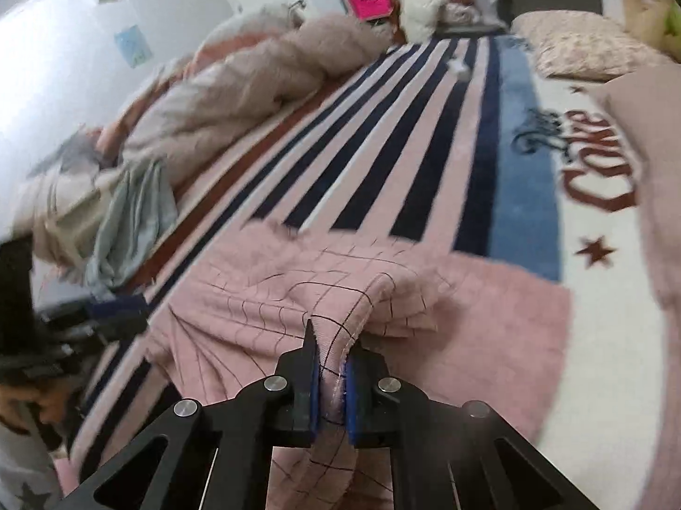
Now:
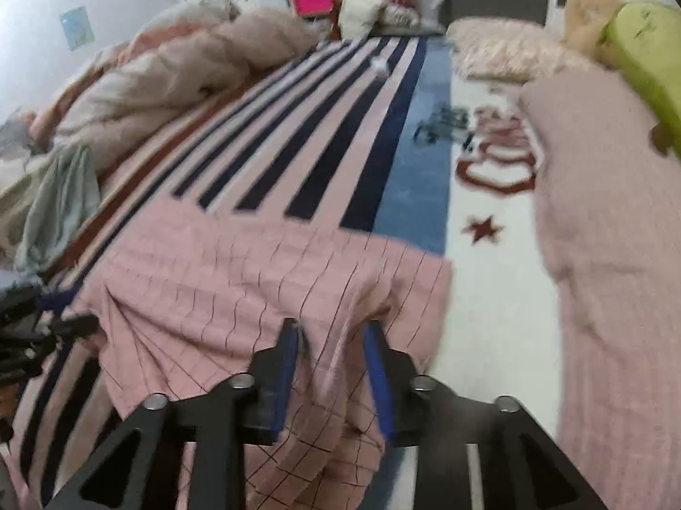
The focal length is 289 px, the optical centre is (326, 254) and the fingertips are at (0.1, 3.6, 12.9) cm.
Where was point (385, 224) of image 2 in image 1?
[502, 246]
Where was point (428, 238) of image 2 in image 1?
[544, 262]
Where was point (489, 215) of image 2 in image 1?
[600, 234]
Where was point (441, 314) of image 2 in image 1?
[561, 350]
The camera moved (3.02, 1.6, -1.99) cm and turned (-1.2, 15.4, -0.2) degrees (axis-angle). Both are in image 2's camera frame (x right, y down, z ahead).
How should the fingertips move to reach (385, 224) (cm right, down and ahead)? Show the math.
Match in image 1: (502, 246)
Lens distortion: too large to triangulate
Depth by eye ≈ 25.6 cm
Right of the camera = (x - centre x) * depth / focal length = (385 - 326) * 25.6 / 289 = 5.2 cm
Down from the camera = (y - centre y) * depth / focal length = (224 - 254) * 25.6 / 289 = -2.7 cm
Offset = (right, down, depth) - fingertips = (5.2, -2.7, 25.6) - (0.1, 3.6, 12.9) = (5.1, -6.3, 12.7) cm
Would the fingertips close on that exact spot? no
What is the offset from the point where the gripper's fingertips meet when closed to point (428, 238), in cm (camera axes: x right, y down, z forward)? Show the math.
Match in image 1: (544, 262)
Lens distortion: too large to triangulate
Depth by eye ≈ 23.6 cm
Right of the camera ≈ 8.7 cm
Down from the camera ≈ -1.3 cm
Offset = (right, down, depth) - fingertips = (8.7, -1.3, 23.6) - (0.1, 3.6, 12.9) = (8.6, -4.9, 10.7) cm
Would the fingertips close on that exact spot? no
